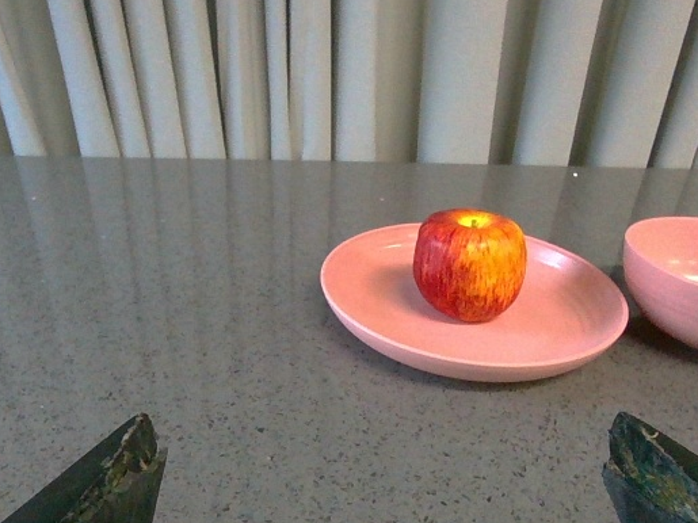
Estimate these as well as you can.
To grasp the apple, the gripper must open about 6.8 cm.
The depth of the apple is 31.7 cm.
